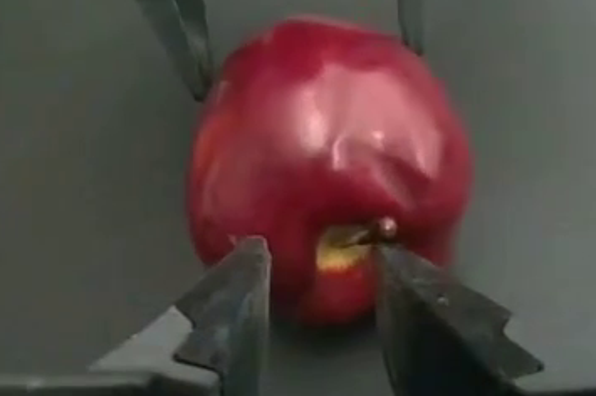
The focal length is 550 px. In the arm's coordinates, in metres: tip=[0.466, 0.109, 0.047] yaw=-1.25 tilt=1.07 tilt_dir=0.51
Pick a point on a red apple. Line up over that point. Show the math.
Red apple: at (331, 171)
Spot straight below the gripper: (347, 292)
Error right in the picture: about 0.003 m
Error up in the picture: about 0.017 m
Picture right, in the arm's axes = (cos(yaw), sin(yaw)) = (cos(-1.25), sin(-1.25)) = (0.315, -0.949)
Picture up, in the arm's axes = (-sin(yaw), cos(yaw)) = (0.949, 0.315)
Move = error right * picture right + error up * picture up = 0.003 * (0.315, -0.949) + 0.017 * (0.949, 0.315) = (0.017, 0.003) m
Goal = tip + move = (0.466, 0.109) + (0.017, 0.003) = (0.483, 0.112) m
Length of the move = sqrt(0.017^2 + 0.003^2) = 0.017 m
Already lined up (within 0.02 m)? 0.017 < 0.02, so yes
